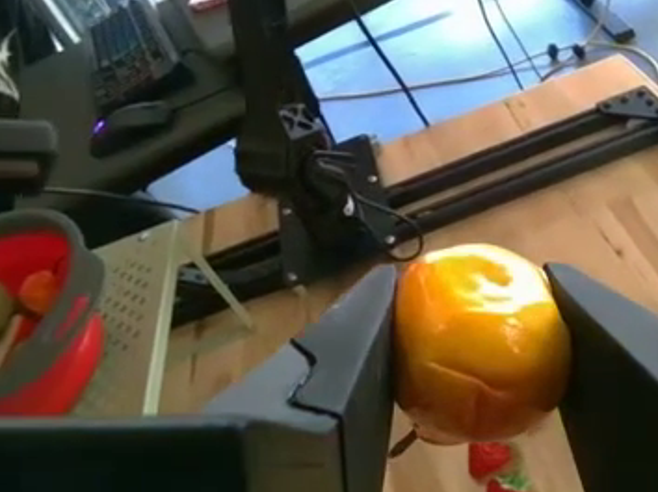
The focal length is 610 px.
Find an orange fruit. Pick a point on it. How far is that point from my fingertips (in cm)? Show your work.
Where the fingertips would meet: at (478, 285), depth ≈ 10.9 cm
Orange fruit: at (478, 325), depth ≈ 8.5 cm
Ahead = object depth - fingertip depth = 8.5 - 10.9 = -2.4 cm
Right of the fingertips ≈ -0.2 cm
Down from the fingertips ≈ 0.2 cm
Distance = √(ahead² + right² + down²) = √((-2.4)² + (-0.2)² + 0.2²) = 2.4 cm
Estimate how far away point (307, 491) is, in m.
0.048
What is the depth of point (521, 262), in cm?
9.6
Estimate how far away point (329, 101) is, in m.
2.678
